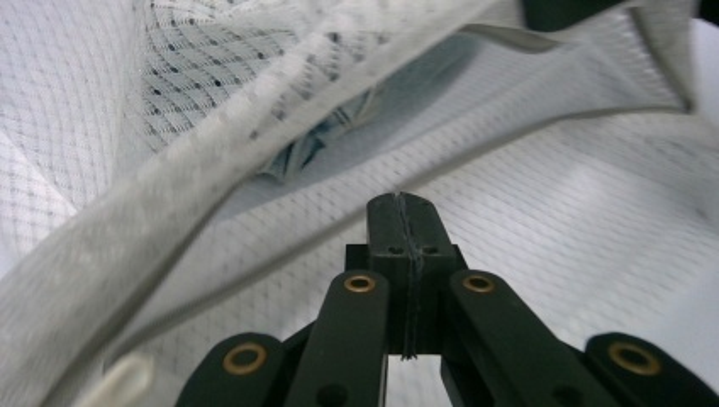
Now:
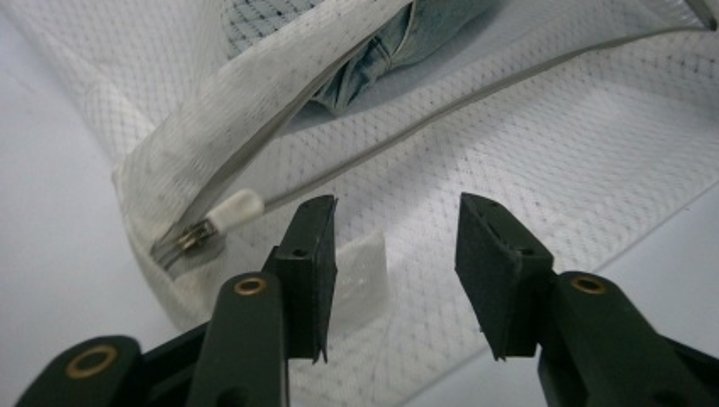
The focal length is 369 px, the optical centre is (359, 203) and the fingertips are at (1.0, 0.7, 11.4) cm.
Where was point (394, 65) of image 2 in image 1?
[355, 126]
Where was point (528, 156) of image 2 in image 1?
[498, 249]
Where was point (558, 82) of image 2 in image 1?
[533, 152]
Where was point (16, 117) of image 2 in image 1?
out of view
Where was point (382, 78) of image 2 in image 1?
[342, 137]
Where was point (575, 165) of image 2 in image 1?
[548, 259]
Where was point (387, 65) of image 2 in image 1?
[347, 128]
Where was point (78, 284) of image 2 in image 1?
out of view
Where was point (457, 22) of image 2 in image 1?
[428, 79]
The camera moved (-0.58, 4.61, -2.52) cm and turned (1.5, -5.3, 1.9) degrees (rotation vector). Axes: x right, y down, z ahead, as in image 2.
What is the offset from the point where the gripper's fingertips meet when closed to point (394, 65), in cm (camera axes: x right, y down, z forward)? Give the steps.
In image 1: (355, 126)
Lens distortion: small
Corrected for the turn = (355, 126) rotated by (-1.5, 5.3, -1.9) degrees = (387, 135)
Parallax in y = 135 − 65 = 70 px
Pixels from centre = 135 − 203 = -68 px
Depth = (focal length × move down − pixels from centre × move ahead) / parallax = (369 × 4.61 − (-68) × (-2.52)) / 70 = (1701.09 − 171.36) / 70 = 1529.73 / 70 = 21.9 cm
Right of the camera = (x − centre x) × depth / focal length = (394 − 359) × 21.9 / 369 = 2.1 cm
Down from the camera = (y − centre y) × depth / focal length = (65 − 203) × 21.9 / 369 = -8.2 cm
Offset = (right, down, depth) − fingertips = (2.1, -8.2, 21.9) − (1.0, 0.7, 11.4) = (1.1, -8.9, 10.5) cm
Between the fingers? no
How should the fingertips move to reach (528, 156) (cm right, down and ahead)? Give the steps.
In image 1: (498, 249)
Lens distortion: small
Corrected for the turn = (498, 249) rotated by (-1.5, 5.3, -1.9) degrees = (541, 256)
Parallax in y = 256 − 156 = 100 px
Pixels from centre = 256 − 203 = 53 px
Depth = (focal length × move down − pixels from centre × move ahead) / parallax = (369 × 4.61 − 53 × (-2.52)) / 100 = (1701.09 − (-133.56)) / 100 = 1834.65 / 100 = 18.3 cm
Right of the camera = (x − centre x) × depth / focal length = (528 − 359) × 18.3 / 369 = 8.4 cm
Down from the camera = (y − centre y) × depth / focal length = (156 − 203) × 18.3 / 369 = -2.3 cm
Offset = (right, down, depth) − fingertips = (8.4, -2.3, 18.3) − (1.0, 0.7, 11.4) = (7.4, -3.0, 6.9) cm
Between the fingers? no
